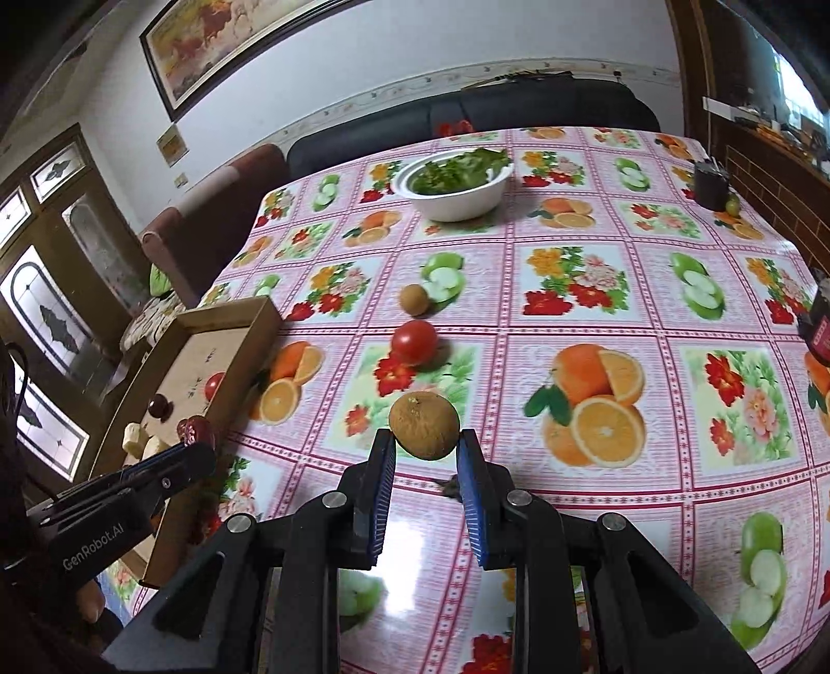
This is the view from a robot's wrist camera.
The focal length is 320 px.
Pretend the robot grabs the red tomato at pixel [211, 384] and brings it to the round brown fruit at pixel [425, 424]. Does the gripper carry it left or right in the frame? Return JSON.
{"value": "right"}
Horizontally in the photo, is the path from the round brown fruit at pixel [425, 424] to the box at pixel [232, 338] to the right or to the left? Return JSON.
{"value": "left"}
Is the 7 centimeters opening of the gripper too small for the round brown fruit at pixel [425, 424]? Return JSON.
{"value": false}
